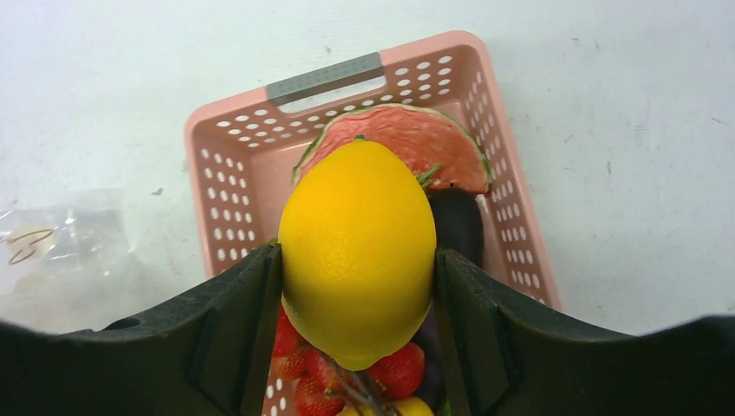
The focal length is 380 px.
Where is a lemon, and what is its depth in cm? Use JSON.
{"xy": [355, 231], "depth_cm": 12.1}
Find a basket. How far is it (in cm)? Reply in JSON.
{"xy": [249, 139], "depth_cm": 29.7}
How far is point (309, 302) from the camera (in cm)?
12.6
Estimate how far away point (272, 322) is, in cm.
12.9
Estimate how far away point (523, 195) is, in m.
0.217
